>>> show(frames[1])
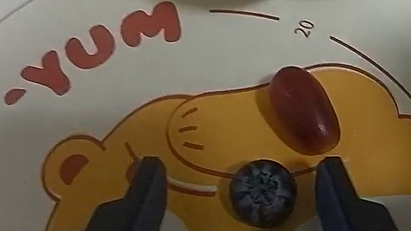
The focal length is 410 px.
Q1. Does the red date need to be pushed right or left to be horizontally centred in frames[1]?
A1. left

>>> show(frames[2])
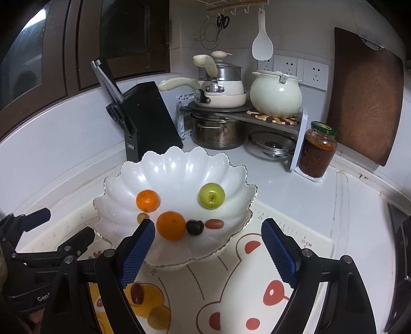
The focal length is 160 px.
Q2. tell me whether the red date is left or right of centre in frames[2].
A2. left

